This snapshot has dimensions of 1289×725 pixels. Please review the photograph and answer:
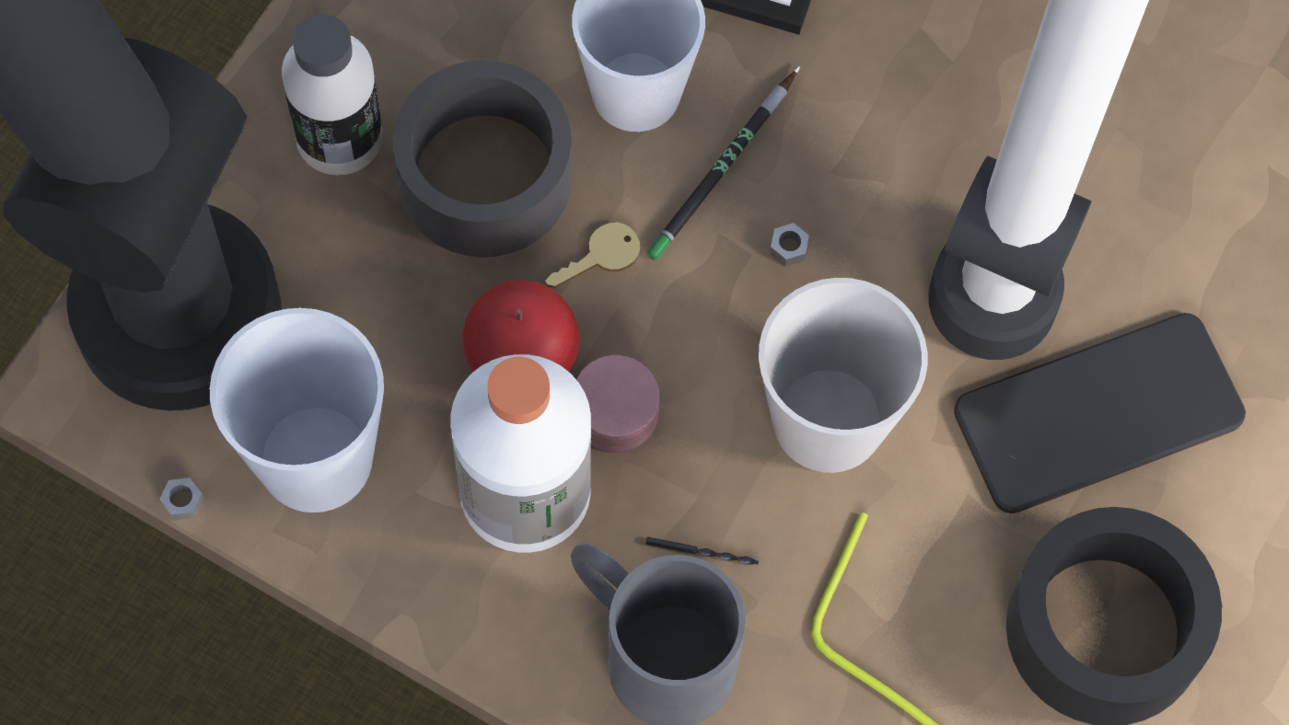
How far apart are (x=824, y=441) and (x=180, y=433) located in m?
0.347

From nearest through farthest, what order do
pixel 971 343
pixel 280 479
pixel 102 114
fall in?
pixel 102 114
pixel 280 479
pixel 971 343

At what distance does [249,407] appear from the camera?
4.933ft

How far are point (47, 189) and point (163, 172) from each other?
54mm

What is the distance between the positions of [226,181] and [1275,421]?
1.923 ft

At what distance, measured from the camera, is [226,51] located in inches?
94.35

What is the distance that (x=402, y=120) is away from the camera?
1563 mm

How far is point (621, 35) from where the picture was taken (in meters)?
1.611

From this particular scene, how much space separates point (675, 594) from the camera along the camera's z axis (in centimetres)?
149.4

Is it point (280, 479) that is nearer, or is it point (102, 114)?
point (102, 114)

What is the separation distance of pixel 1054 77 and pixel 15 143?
1.264 metres

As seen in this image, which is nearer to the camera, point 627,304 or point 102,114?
point 102,114

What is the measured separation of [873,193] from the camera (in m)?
1.606

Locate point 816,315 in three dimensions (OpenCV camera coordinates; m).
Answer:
(0.089, -0.025, 1.508)

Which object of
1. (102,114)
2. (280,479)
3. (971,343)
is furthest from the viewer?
(971,343)

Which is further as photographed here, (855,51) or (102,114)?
(855,51)

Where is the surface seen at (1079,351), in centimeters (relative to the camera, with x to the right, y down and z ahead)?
(23.5, -0.6, 156.6)

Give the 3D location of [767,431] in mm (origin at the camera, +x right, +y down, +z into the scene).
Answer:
(66, 37, 1554)

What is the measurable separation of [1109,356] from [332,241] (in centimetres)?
42.7

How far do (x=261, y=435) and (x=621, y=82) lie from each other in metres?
0.267

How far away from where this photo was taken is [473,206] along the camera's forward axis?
1546 millimetres

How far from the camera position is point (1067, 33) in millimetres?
1275

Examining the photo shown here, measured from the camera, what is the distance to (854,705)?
1501 mm
